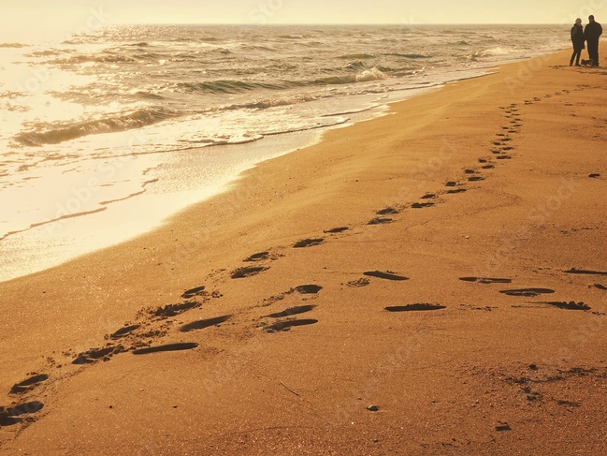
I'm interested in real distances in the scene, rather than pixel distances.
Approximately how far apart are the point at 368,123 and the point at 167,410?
11.0m

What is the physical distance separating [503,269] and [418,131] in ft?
19.3

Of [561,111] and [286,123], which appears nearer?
[561,111]

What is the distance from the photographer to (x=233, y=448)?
2.76m

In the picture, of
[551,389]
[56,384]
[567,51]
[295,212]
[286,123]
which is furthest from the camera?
[567,51]

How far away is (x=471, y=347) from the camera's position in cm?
339

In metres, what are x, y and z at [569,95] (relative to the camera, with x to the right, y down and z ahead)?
(5.55, -2.78, 13.70)

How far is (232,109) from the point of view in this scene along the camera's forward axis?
18402mm

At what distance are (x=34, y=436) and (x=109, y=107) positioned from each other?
16.3 metres

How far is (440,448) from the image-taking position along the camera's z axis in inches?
103

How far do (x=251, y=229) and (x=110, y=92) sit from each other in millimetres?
16826

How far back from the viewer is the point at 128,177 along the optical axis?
32.1 ft

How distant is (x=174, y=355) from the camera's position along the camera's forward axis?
3.67 m

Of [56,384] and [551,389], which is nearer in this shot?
[551,389]

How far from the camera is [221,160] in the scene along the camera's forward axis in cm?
1081

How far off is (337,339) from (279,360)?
1.18 ft

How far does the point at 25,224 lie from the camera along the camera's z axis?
7.47 m

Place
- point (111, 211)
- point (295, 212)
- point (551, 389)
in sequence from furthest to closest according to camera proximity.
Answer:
point (111, 211) > point (295, 212) > point (551, 389)

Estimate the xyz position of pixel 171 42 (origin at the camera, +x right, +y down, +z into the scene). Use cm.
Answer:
(-1067, -1498, 5286)

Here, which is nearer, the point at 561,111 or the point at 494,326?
the point at 494,326

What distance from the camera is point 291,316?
3963mm

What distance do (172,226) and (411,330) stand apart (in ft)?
12.9

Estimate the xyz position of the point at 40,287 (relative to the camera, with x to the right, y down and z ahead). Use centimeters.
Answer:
(-215, 49, 537)
